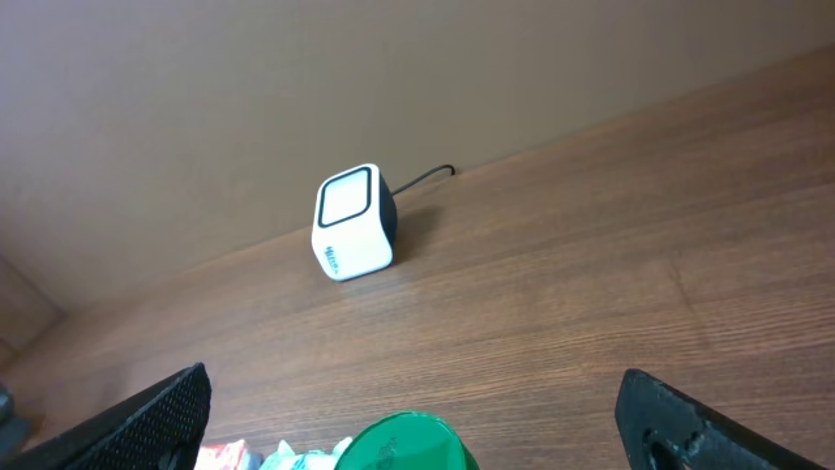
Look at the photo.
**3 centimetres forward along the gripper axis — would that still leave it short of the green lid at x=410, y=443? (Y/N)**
Y

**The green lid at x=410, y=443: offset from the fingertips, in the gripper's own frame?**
left: 0.2 centimetres, then down: 9.1 centimetres, then forward: 6.0 centimetres

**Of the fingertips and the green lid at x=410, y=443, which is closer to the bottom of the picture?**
the green lid at x=410, y=443

